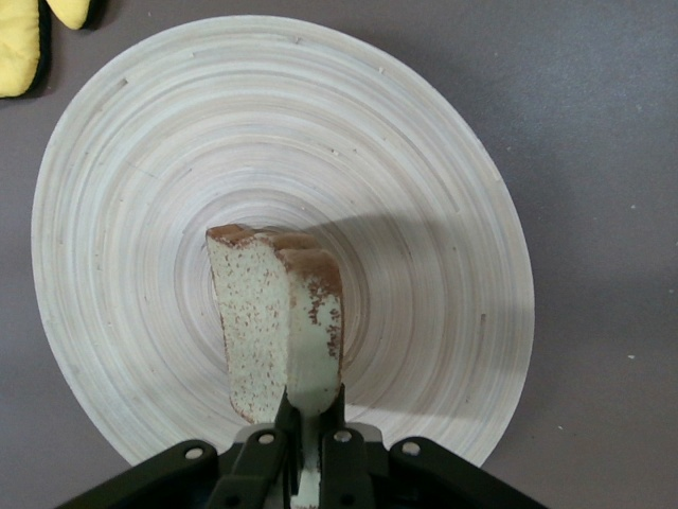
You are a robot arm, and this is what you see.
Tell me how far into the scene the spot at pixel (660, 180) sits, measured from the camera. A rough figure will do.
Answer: Approximately 20 cm
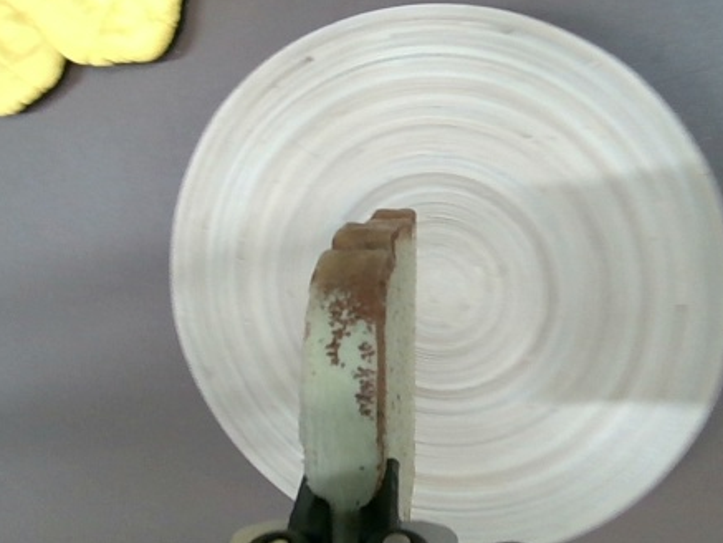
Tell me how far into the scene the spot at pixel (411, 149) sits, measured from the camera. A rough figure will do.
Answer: Approximately 35 cm
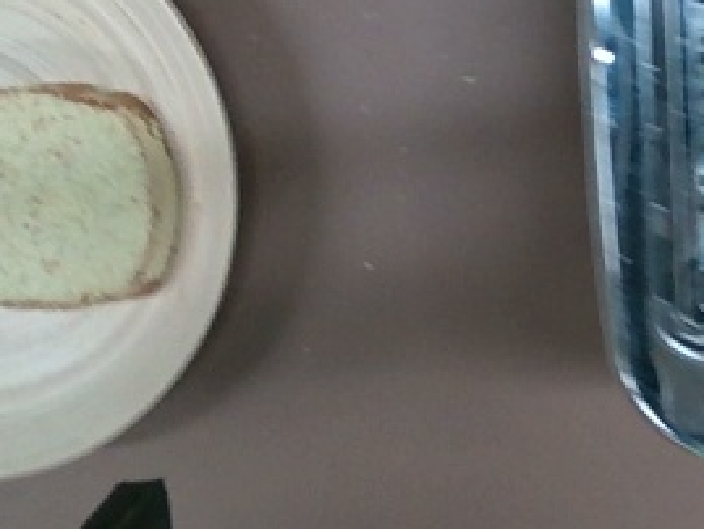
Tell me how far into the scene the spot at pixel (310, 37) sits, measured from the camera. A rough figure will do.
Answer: Approximately 51 cm
